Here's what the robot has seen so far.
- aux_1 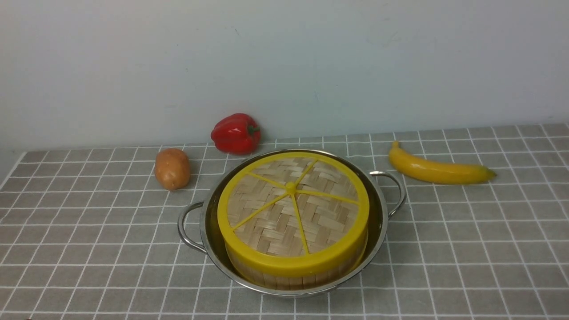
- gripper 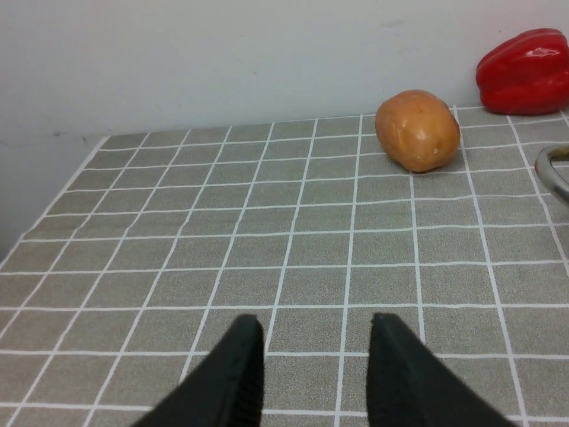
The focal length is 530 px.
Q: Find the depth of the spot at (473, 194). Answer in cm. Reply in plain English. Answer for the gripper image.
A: The camera is 39.5 cm from the spot at (473, 194).
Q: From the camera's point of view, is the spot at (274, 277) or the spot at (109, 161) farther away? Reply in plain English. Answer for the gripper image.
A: The spot at (109, 161) is farther.
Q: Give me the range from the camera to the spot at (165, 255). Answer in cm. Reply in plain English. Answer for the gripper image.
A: 40.2 cm.
